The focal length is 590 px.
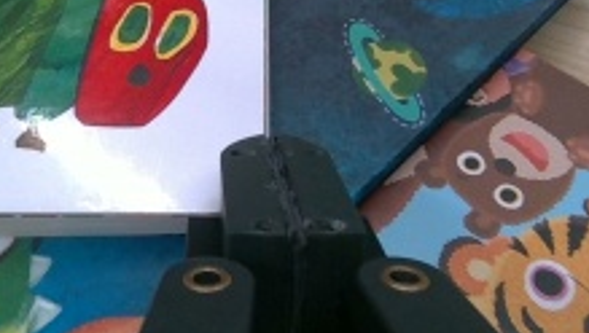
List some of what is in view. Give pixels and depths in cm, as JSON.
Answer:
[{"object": "animal book", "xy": [566, 243], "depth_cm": 12.0}]

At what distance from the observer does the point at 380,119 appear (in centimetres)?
12.6

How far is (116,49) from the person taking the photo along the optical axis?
0.353 ft

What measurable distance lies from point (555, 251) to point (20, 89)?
0.106 meters

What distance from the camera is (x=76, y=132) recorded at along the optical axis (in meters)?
0.096

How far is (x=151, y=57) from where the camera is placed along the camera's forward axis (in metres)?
0.106

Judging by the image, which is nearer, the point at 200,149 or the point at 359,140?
the point at 200,149

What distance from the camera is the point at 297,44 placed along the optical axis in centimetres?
13.7

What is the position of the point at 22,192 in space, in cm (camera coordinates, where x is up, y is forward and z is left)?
(-0.4, 9.3, 4.5)

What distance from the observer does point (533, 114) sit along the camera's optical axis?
0.135m

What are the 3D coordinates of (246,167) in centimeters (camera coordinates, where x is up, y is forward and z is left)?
(0.0, 8.7, 0.7)

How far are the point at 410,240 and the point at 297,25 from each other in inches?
2.23

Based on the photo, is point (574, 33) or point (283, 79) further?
point (574, 33)

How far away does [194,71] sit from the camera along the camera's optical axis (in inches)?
4.04

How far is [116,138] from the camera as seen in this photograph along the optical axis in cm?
9.6

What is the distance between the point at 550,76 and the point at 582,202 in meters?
0.032

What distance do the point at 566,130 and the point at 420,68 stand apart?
0.108ft
